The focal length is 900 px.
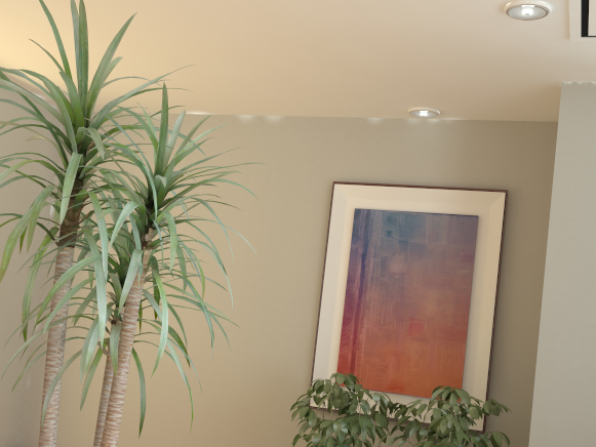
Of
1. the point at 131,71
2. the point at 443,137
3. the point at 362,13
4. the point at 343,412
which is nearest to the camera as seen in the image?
the point at 362,13

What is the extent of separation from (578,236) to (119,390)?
4015mm

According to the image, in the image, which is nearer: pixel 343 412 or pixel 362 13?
pixel 362 13

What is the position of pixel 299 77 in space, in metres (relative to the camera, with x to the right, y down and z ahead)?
(0.00, -0.99, 6.22)

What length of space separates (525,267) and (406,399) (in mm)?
1272

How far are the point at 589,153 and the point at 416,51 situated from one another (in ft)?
4.02

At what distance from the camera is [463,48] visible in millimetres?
5353

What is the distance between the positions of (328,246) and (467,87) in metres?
1.63

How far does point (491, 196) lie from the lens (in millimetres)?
6666

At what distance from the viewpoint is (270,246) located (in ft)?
23.4

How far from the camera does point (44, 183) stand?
25.2 ft

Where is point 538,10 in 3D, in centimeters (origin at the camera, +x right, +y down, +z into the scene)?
(118, -105, 463)

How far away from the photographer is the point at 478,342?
6548 millimetres

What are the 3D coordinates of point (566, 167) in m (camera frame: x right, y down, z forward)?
(1.63, -0.34, 5.68)

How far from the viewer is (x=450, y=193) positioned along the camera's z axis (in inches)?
266

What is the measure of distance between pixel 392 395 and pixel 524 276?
1273 millimetres

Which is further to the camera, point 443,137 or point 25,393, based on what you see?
point 25,393

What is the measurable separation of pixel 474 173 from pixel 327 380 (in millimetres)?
2008

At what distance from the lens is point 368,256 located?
22.5 feet

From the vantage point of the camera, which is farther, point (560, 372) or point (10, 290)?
point (10, 290)

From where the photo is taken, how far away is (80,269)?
2084 millimetres

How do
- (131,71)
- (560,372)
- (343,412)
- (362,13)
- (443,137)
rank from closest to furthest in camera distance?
(362,13) → (560,372) → (343,412) → (131,71) → (443,137)

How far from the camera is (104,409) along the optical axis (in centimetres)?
233
